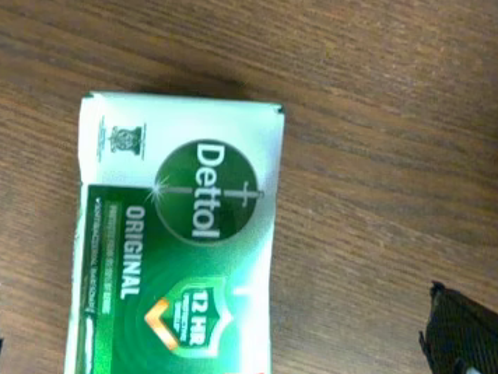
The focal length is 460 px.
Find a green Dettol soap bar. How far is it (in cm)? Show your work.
Location: (168, 331)
Edge pixels: (74, 247), (269, 257)
Size in the image = √((269 − 74)² + (257 − 247)²) = 195 px
Actual size ≈ 5.1 cm
Distance = focal length × actual size ÷ size in the image = 460 × 5.1 ÷ 195 = 12.0 cm
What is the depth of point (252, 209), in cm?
12.2
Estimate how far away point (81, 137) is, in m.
0.120
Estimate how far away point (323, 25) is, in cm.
15.5
